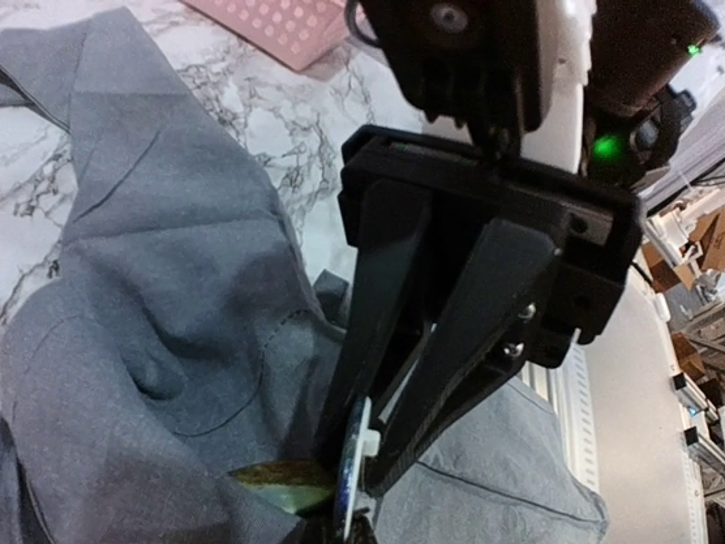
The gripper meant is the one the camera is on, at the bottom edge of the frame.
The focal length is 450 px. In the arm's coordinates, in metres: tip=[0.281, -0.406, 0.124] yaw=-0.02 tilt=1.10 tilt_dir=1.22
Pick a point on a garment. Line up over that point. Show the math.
Garment: at (164, 368)
Where the gripper would land: (207, 540)
Gap right in the image ≈ -0.031 m
Gap up in the image ≈ 0.068 m
Image right, in the arm's axes = (cos(yaw), sin(yaw)) = (cos(-0.02), sin(-0.02)) = (1.000, -0.020)
Image up, in the arm's axes = (-sin(yaw), cos(yaw)) = (0.020, 1.000)
Move = gap right × image right + gap up × image up = -0.031 × (1.000, -0.020) + 0.068 × (0.020, 1.000) = (-0.030, 0.069) m
Target = tip + move = (0.281, -0.406) + (-0.030, 0.069) = (0.251, -0.337) m
Length of the move = √((-0.030)² + 0.069²) = 0.075 m
Lined up before the move (within 0.02 m)? 0.075 ≥ 0.02, so no
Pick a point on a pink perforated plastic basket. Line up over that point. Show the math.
Pink perforated plastic basket: at (295, 31)
Where the gripper would land: (207, 540)
Gap right in the image ≈ -0.005 m (as if seen from straight overhead; perspective puts the point's pixel right of the landing spot)
Gap up in the image ≈ 0.388 m
Image right, in the arm's axes = (cos(yaw), sin(yaw)) = (cos(-0.02), sin(-0.02)) = (1.000, -0.020)
Image up, in the arm's axes = (-sin(yaw), cos(yaw)) = (0.020, 1.000)
Move = gap right × image right + gap up × image up = -0.005 × (1.000, -0.020) + 0.388 × (0.020, 1.000) = (0.003, 0.388) m
Target = tip + move = (0.281, -0.406) + (0.003, 0.388) = (0.284, -0.018) m
Length of the move = √(0.003² + 0.388²) = 0.388 m
Lined up before the move (within 0.02 m)? 0.388 ≥ 0.02, so no
